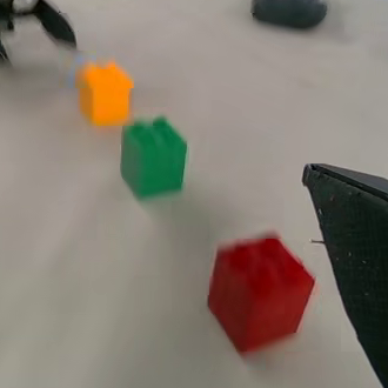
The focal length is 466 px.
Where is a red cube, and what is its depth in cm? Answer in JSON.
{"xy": [262, 292], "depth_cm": 19.0}
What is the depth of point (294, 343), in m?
0.21
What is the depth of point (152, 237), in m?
0.27
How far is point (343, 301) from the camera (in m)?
0.09
